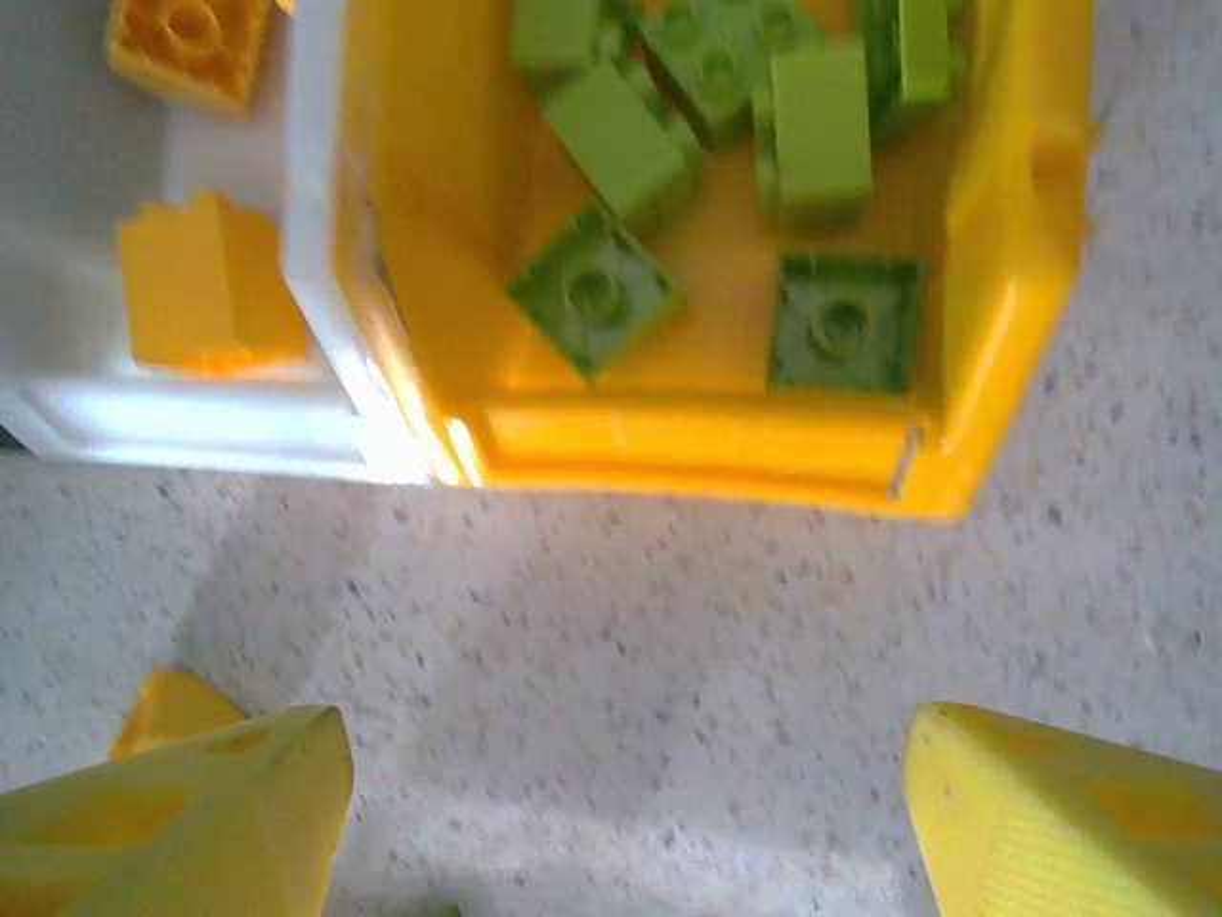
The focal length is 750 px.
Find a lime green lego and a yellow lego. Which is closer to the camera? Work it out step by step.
Lime green lego: at (812, 115), depth: about 15.7 cm
Yellow lego: at (184, 48), depth: about 19.6 cm
Depths: 15.7 < 19.6
Answer: lime green lego
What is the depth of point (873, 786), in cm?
19.0
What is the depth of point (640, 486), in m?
0.170
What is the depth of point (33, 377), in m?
0.189
